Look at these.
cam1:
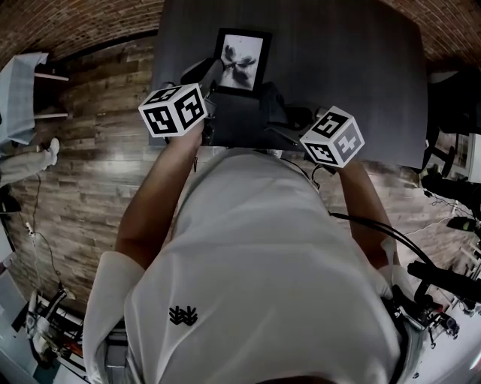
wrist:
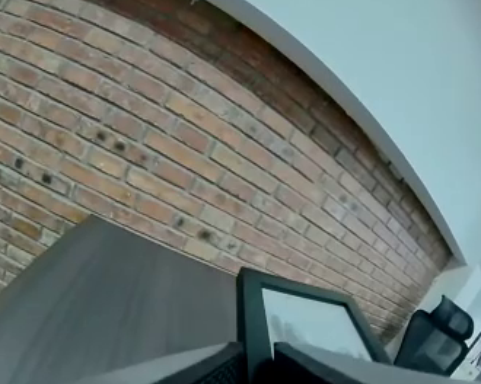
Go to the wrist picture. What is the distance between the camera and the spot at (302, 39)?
52.4 centimetres
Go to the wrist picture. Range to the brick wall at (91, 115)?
57.1 centimetres
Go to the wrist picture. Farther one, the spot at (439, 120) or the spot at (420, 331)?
the spot at (420, 331)
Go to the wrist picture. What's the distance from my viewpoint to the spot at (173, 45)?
59.1 centimetres
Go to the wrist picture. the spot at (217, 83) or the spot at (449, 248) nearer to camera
the spot at (217, 83)
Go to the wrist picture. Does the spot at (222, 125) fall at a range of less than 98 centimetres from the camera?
yep
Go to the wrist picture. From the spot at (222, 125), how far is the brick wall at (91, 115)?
37.5 centimetres
